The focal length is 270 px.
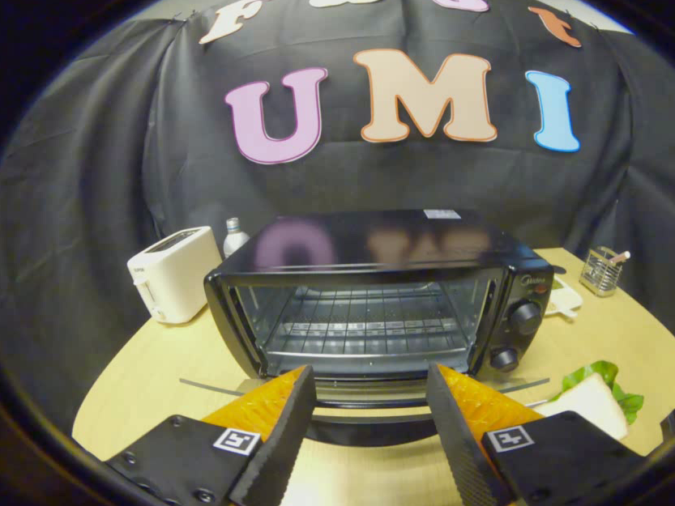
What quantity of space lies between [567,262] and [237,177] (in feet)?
3.222

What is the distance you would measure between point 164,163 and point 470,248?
910 mm

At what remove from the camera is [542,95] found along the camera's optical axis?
1.431 ft

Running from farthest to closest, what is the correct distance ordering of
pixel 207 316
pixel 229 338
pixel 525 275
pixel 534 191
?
pixel 534 191 > pixel 207 316 > pixel 229 338 > pixel 525 275

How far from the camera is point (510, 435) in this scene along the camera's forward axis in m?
0.050

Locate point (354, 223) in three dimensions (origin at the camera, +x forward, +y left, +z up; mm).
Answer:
(341, -21, 45)

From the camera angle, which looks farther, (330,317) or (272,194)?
(272,194)

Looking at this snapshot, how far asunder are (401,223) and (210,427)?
0.311 meters

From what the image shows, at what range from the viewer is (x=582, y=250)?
61.9 centimetres

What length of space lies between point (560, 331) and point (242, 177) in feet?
2.814

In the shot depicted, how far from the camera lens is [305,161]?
2.175ft

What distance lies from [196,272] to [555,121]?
101.5cm

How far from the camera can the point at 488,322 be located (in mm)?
218

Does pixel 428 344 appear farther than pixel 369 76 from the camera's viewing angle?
No

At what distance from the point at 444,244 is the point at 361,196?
46.6 centimetres

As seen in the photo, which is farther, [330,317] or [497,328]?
[330,317]

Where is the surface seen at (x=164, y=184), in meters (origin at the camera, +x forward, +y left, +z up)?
(0.719, 0.583, 0.263)

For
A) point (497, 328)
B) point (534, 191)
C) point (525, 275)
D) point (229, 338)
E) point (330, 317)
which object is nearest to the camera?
point (525, 275)

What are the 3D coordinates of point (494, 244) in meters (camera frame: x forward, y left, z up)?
(0.237, -0.159, 0.012)

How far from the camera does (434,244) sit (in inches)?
9.77

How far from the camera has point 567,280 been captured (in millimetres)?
442

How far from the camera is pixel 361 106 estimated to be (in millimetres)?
562

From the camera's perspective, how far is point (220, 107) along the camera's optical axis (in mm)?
622
